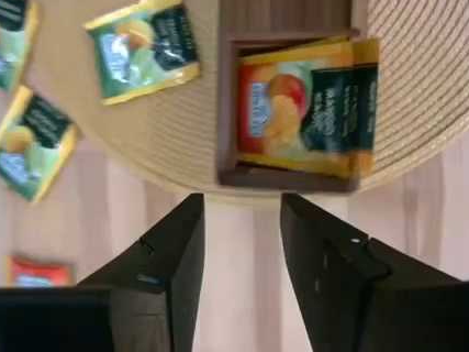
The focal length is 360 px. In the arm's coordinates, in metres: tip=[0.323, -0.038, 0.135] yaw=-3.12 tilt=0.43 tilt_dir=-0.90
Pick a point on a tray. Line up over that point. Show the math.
Tray: pixel (287, 176)
Going straight down, the gripper lands at: (276, 184)
Error right in the picture ≈ 0.005 m
Error up in the picture ≈ 0.005 m
Picture right, in the arm's axes = (cos(yaw), sin(yaw)) = (cos(-3.12), sin(-3.12)) = (-1.000, -0.022)
Picture up, in the arm's axes = (-sin(yaw), cos(yaw)) = (0.022, -1.000)
Move = error right · picture right + error up · picture up = 0.005 · (-1.000, -0.022) + 0.005 · (0.022, -1.000) = (-0.005, -0.005) m
New position = tip + move = (0.323, -0.038) + (-0.005, -0.005) = (0.318, -0.043) m
Length of the move = √((-0.005)² + (-0.005)²) = 0.007 m
Lined up to begin with (within 0.02 m)? 0.007 < 0.02, so yes
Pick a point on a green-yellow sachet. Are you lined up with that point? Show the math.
Green-yellow sachet: pixel (145, 53)
Going straight down, the gripper lands at: (276, 184)
Error right in the picture ≈ -0.099 m
Error up in the picture ≈ 0.087 m
Picture right, in the arm's axes = (cos(yaw), sin(yaw)) = (cos(-3.12), sin(-3.12)) = (-1.000, -0.022)
Picture up, in the arm's axes = (-sin(yaw), cos(yaw)) = (0.022, -1.000)
Move = error right · picture right + error up · picture up = -0.099 · (-1.000, -0.022) + 0.087 · (0.022, -1.000) = (0.101, -0.085) m
New position = tip + move = (0.323, -0.038) + (0.101, -0.085) = (0.424, -0.123) m
Length of the move = √(0.101² + (-0.085)²) = 0.132 m
Lined up (within 0.02 m)? 0.132 ≥ 0.02, so no
